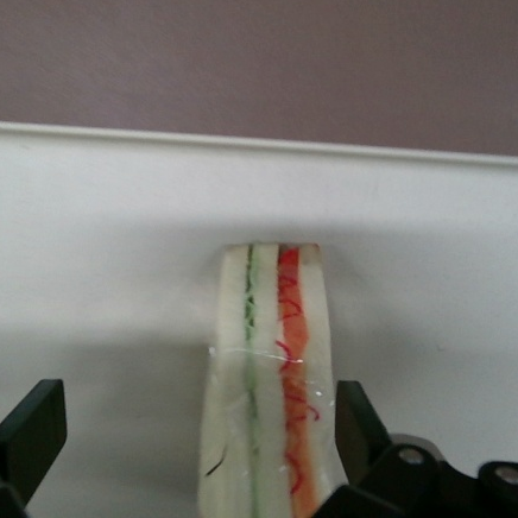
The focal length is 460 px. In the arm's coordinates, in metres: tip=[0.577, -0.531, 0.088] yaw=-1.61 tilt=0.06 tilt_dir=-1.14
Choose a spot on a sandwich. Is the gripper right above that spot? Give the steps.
Sandwich: pixel (271, 364)
Spot straight below the gripper: (205, 355)
Error right in the picture ~ 0.026 m
Error up in the picture ~ 0.000 m
Picture right, in the arm's axes = (cos(yaw), sin(yaw)) = (cos(-1.61), sin(-1.61)) = (-0.039, -0.999)
Picture up, in the arm's axes = (-sin(yaw), cos(yaw)) = (0.999, -0.039)
Move = error right * picture right + error up * picture up = 0.026 * (-0.039, -0.999) + 0.000 * (0.999, -0.039) = (-0.001, -0.026) m
Goal = tip + move = (0.577, -0.531) + (-0.001, -0.026) = (0.576, -0.557) m
Length of the move = sqrt((-0.001)**2 + (-0.026)**2) = 0.026 m
Lined up (within 0.02 m)? 0.026 >= 0.02, so no
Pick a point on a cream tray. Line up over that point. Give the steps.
Cream tray: pixel (35, 246)
Spot straight below the gripper: (205, 355)
Error right in the picture ~ -0.086 m
Error up in the picture ~ 0.040 m
Picture right, in the arm's axes = (cos(yaw), sin(yaw)) = (cos(-1.61), sin(-1.61)) = (-0.039, -0.999)
Picture up, in the arm's axes = (-sin(yaw), cos(yaw)) = (0.999, -0.039)
Move = error right * picture right + error up * picture up = -0.086 * (-0.039, -0.999) + 0.040 * (0.999, -0.039) = (0.043, 0.084) m
Goal = tip + move = (0.577, -0.531) + (0.043, 0.084) = (0.620, -0.447) m
Length of the move = sqrt(0.043**2 + 0.084**2) = 0.094 m
Lined up to begin with (within 0.02 m)? 0.094 >= 0.02, so no
